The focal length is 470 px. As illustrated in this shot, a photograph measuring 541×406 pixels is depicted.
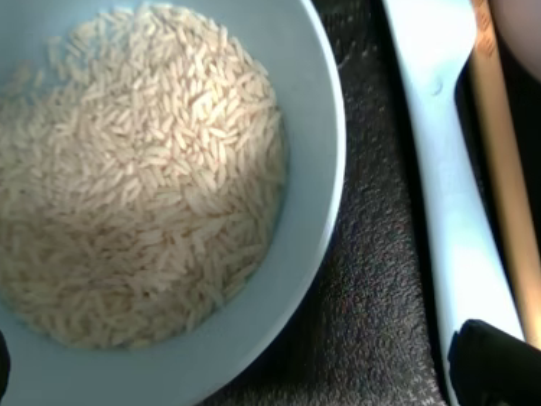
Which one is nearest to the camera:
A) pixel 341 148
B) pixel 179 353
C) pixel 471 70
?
pixel 341 148

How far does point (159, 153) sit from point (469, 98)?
89 mm

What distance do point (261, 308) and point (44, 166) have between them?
0.07m

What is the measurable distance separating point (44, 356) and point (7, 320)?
0.62 inches

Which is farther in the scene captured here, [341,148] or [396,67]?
[396,67]

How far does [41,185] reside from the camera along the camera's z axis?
127mm

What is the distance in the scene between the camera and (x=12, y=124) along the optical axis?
0.426 feet

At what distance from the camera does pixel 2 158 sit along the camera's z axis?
12.9 centimetres

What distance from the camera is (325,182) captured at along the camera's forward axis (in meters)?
0.10

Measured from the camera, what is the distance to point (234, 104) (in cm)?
12.5

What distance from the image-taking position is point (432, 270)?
13.7cm

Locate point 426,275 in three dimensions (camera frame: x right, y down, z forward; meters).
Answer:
(0.044, 0.020, 0.139)

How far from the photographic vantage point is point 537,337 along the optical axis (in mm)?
134

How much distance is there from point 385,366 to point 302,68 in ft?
0.29

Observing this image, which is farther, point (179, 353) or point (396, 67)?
point (396, 67)

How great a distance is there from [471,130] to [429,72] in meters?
0.02

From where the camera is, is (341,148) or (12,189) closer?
(341,148)

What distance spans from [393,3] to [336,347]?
99mm

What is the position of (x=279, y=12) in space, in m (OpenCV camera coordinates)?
(0.002, -0.042, 0.102)

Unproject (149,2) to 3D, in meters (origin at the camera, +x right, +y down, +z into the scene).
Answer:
(-0.035, -0.057, 0.129)

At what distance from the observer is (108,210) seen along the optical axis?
0.409ft

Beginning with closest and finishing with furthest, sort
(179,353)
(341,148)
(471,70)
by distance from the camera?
1. (341,148)
2. (179,353)
3. (471,70)

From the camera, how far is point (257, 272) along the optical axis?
12.4 cm
